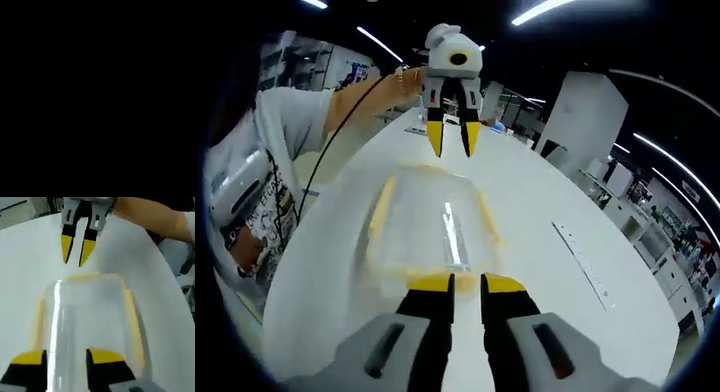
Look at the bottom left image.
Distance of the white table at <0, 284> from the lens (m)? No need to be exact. 0.35 m
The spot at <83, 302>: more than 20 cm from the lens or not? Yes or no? yes
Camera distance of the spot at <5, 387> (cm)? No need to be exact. 5 cm
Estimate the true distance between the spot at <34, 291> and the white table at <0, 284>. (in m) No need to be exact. 0.13 m
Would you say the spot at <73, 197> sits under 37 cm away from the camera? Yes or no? yes
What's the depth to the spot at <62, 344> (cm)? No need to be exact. 25 cm
